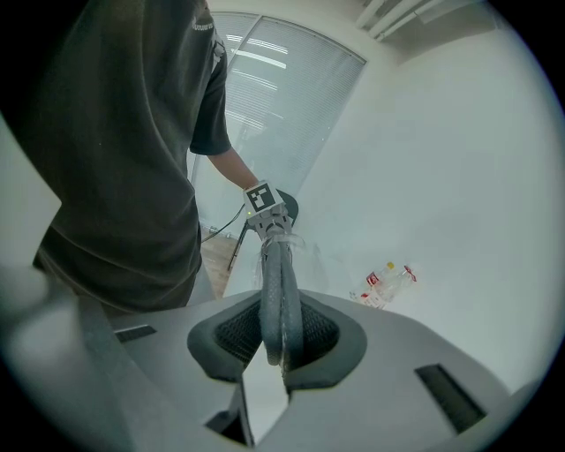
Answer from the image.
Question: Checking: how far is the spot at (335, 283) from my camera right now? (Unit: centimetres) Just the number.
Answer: 59.2

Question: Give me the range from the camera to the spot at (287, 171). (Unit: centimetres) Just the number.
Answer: 128.8

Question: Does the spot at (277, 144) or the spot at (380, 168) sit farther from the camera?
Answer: spot at (277, 144)

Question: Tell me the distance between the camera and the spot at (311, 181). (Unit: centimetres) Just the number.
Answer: 127.8

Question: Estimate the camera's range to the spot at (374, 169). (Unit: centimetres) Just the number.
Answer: 65.6

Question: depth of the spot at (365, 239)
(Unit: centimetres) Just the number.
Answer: 64.2

